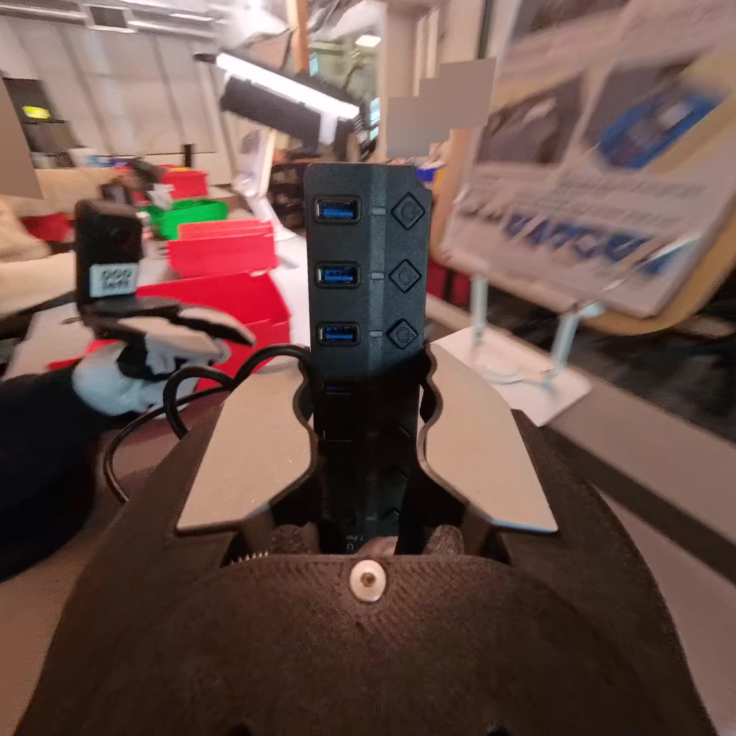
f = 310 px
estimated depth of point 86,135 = 474 cm
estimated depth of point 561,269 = 34 cm
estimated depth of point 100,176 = 158 cm
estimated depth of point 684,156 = 25 cm
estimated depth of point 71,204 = 103 cm
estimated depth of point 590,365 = 169 cm
